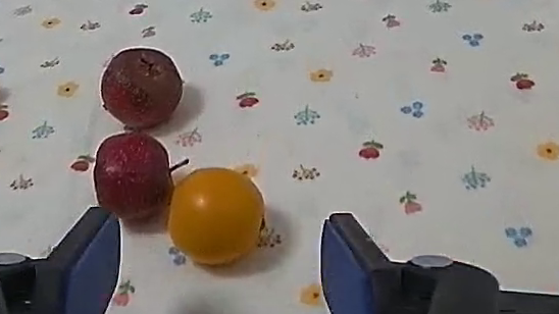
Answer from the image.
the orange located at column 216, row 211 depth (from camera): 18.3 cm
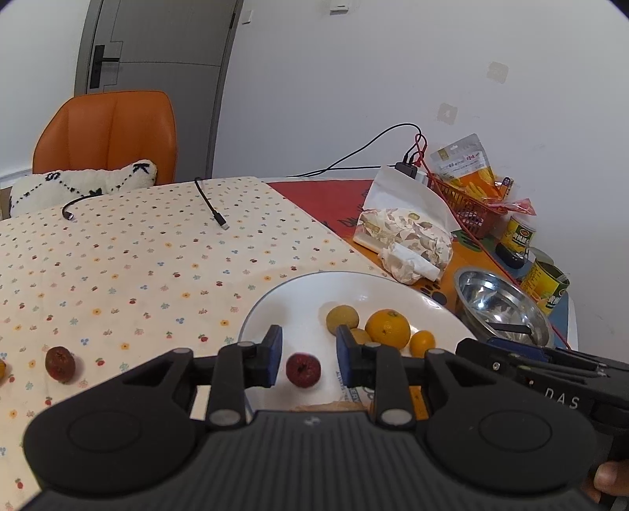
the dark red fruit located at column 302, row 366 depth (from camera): 18.9 cm
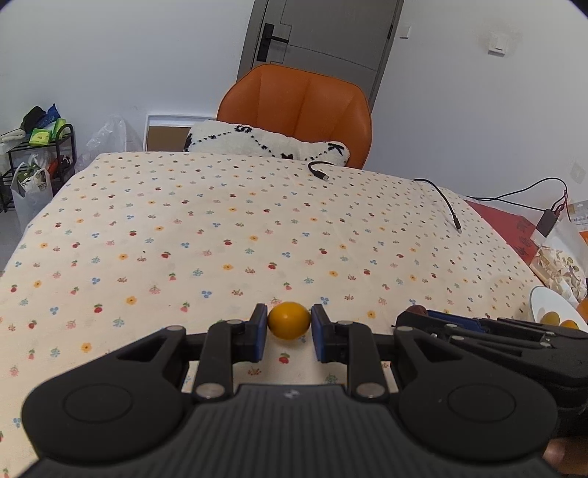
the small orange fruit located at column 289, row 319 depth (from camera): 14.4 cm
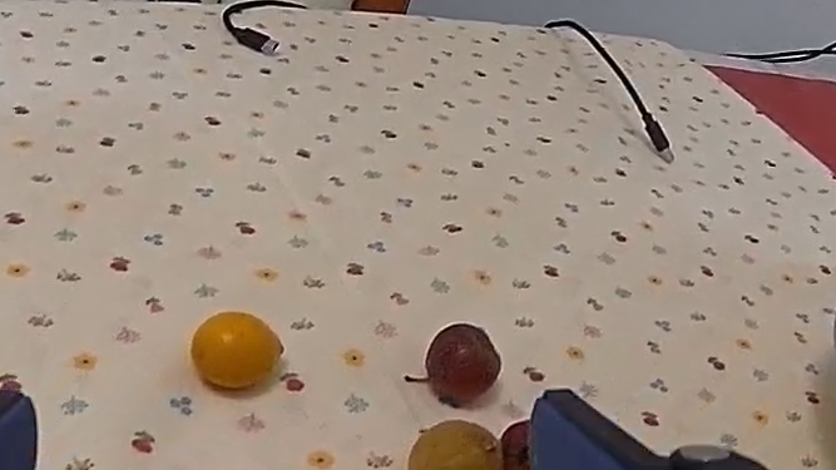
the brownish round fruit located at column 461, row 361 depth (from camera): 28.8 cm
